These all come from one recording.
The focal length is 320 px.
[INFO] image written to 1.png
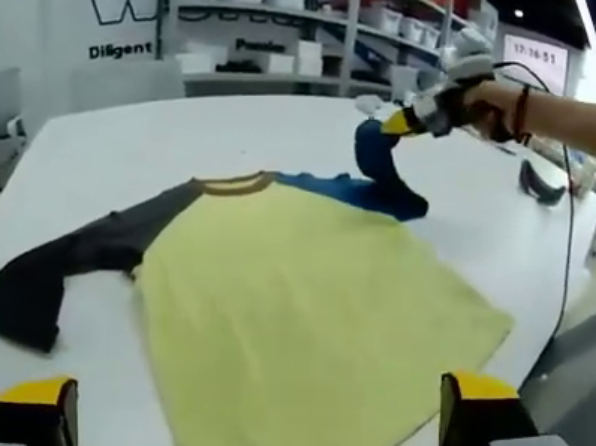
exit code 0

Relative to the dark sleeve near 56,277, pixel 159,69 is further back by 774 mm.
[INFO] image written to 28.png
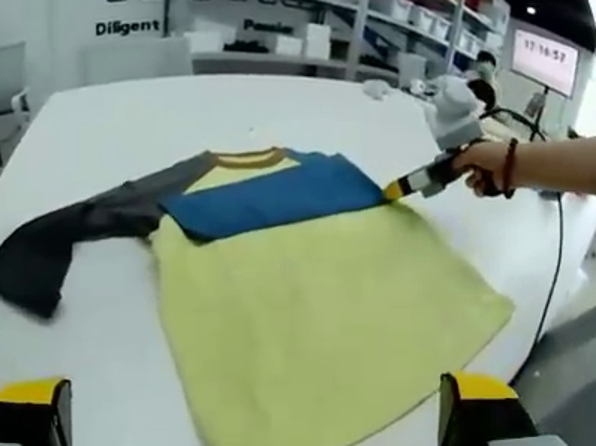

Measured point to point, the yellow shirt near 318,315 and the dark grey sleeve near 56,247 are 277 mm apart.
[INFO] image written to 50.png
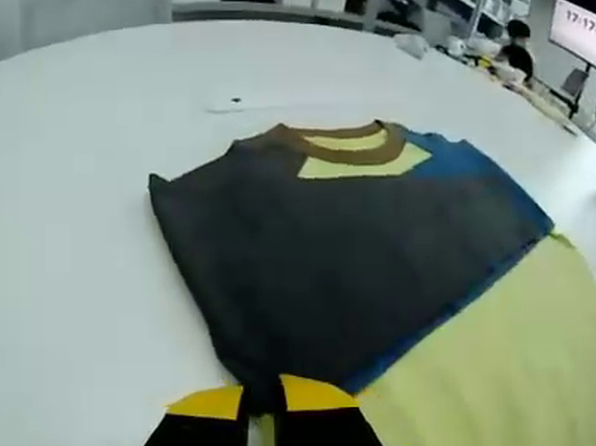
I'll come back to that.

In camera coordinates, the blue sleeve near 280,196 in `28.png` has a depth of 411 mm.
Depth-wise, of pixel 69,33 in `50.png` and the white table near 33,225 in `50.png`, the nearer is the white table near 33,225 in `50.png`.
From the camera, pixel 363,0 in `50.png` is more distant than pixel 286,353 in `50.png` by 2104 mm.
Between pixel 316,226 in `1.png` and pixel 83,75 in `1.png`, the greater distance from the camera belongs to pixel 83,75 in `1.png`.
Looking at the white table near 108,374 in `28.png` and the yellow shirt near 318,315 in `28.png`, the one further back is the yellow shirt.
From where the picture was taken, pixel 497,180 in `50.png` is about 286 mm away.
